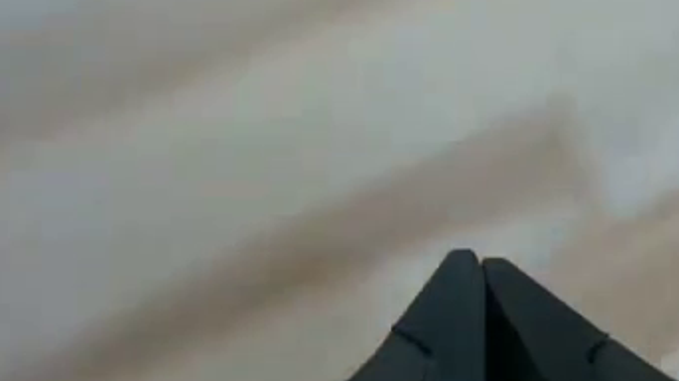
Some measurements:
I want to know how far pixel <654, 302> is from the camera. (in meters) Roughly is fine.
0.19

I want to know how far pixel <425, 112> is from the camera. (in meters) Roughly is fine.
0.19

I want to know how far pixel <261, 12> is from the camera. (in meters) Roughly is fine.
0.19

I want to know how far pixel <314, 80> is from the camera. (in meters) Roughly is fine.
0.19

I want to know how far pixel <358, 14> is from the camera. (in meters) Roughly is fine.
0.20

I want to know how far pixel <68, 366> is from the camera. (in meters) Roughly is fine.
0.18

